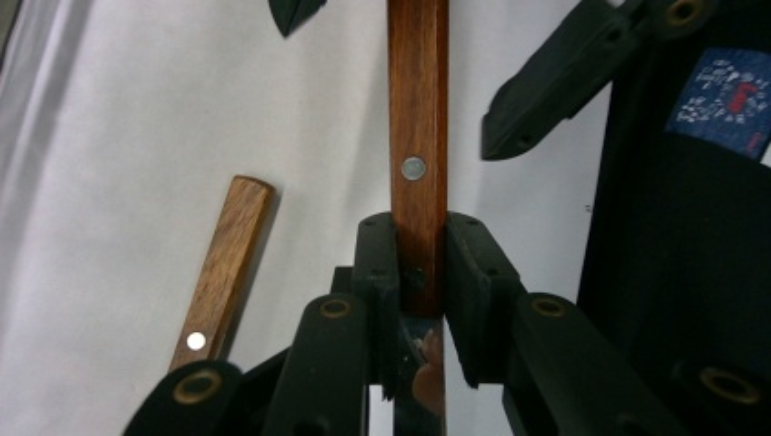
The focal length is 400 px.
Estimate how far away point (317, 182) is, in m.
0.16
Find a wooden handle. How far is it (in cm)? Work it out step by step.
Pixel: (250, 195)
Endpoints: (203, 272), (242, 285)
Apparent size = √((242 - 203)² + (285 - 272)²) = 41 px
True size ≈ 1.5 cm
Depth = focal length × true size / apparent size = 400 × 1.5 / 41 = 14.6 cm
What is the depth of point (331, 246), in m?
0.16
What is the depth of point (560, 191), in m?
0.17
